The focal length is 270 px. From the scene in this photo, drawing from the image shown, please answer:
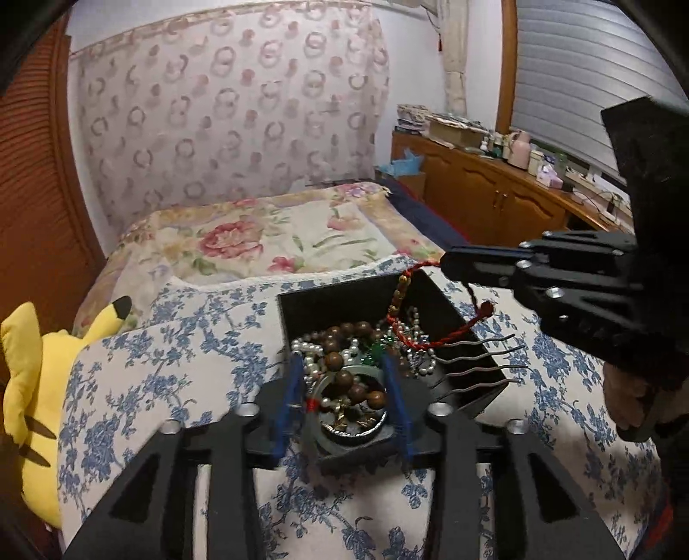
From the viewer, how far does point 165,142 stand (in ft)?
4.166

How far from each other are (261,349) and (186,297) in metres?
0.475

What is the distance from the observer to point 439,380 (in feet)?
0.656

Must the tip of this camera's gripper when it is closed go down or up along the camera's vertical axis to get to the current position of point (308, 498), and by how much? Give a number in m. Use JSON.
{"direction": "down", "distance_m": 0.100}

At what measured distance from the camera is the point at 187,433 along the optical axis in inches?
2.52

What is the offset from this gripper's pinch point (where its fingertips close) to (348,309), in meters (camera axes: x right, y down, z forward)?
(0.004, -0.021, 0.094)

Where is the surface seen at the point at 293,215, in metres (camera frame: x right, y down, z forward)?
(-0.215, -0.330, 1.075)

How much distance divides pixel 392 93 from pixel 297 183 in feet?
3.586

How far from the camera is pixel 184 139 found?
4.346 ft

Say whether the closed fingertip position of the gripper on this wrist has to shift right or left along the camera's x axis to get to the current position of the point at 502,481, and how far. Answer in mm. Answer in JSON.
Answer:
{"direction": "right", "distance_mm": 44}

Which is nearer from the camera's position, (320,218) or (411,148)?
(320,218)

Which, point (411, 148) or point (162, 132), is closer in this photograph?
point (162, 132)

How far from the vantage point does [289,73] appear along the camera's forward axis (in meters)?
1.322

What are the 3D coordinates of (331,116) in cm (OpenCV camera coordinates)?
(-9.4, -129.8, 163.5)

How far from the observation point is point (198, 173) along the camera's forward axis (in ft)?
5.002

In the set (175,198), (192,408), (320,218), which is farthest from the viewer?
(175,198)

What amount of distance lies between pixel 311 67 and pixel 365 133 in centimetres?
69.0

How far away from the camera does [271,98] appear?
140.8 cm

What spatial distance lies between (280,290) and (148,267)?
524mm

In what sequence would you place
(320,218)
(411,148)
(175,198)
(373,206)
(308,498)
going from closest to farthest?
1. (308,498)
2. (320,218)
3. (373,206)
4. (175,198)
5. (411,148)

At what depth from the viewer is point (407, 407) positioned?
0.262ft

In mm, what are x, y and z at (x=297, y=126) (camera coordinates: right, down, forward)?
(-336, -1198, 1606)

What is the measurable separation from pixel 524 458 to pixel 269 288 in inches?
26.99

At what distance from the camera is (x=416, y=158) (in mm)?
1680

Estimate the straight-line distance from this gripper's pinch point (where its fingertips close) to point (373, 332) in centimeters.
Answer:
10.2

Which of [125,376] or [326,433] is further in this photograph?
[125,376]

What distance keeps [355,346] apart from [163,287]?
0.660 meters
